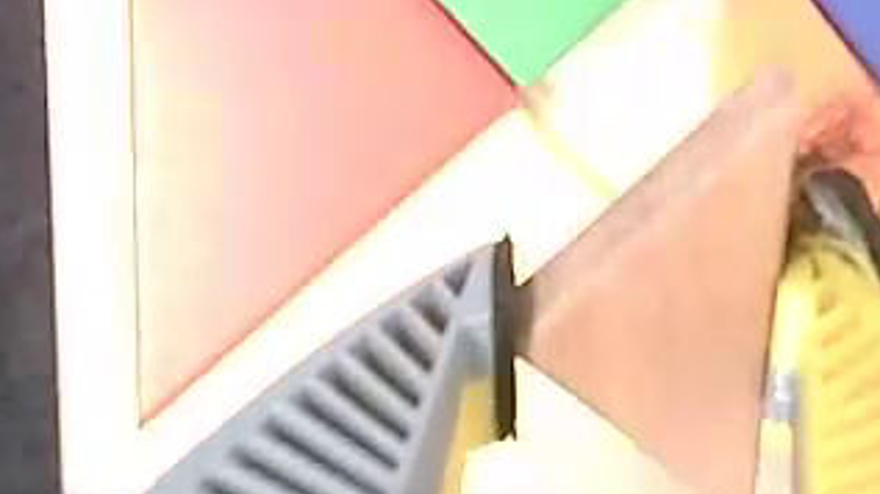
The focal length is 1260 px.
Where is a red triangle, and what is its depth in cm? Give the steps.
Location: (309, 87)
Edges: (134, 47), (464, 38)
Span in pixels = sqrt((464 - 134)^2 + (47 - 38)^2) = 330 px
Real span ≈ 4.1 cm
Depth = focal length * real span / span in pixels = 1260 * 4.1 / 330 = 15.7 cm
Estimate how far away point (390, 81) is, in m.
0.16
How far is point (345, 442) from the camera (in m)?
0.10
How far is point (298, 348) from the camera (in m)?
0.17
